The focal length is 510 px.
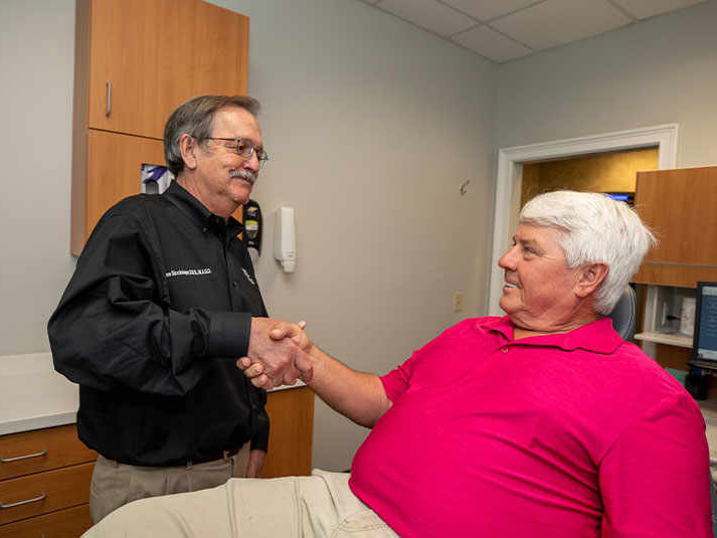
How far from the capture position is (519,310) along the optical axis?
1368 mm

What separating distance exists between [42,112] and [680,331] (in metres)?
3.32

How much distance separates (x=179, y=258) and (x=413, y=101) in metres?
2.47

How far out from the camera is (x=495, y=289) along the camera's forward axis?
13.2 feet

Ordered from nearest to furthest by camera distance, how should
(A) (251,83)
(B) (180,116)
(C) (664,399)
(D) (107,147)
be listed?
1. (C) (664,399)
2. (B) (180,116)
3. (D) (107,147)
4. (A) (251,83)

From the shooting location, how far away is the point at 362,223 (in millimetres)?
3227

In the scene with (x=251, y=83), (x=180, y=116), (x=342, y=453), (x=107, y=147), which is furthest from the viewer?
(x=342, y=453)

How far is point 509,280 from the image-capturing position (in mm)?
1394

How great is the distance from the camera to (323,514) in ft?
3.79

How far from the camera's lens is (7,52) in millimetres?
2012

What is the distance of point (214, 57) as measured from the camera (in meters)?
2.20

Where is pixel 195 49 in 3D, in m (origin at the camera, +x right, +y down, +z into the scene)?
(-0.69, -0.92, 2.13)

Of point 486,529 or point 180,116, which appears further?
point 180,116

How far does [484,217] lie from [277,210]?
192cm

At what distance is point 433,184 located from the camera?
11.9 ft

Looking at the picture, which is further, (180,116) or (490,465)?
(180,116)

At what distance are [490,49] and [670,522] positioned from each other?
11.6 feet

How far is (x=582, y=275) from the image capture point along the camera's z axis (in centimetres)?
130

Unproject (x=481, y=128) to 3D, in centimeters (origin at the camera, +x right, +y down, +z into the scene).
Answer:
(95, -109, 395)

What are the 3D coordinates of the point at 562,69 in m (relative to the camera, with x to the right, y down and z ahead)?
(1.46, -1.42, 3.64)

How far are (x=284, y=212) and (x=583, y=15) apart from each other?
7.36 feet

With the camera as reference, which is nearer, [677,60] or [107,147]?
[107,147]

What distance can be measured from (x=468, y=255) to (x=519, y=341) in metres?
2.69
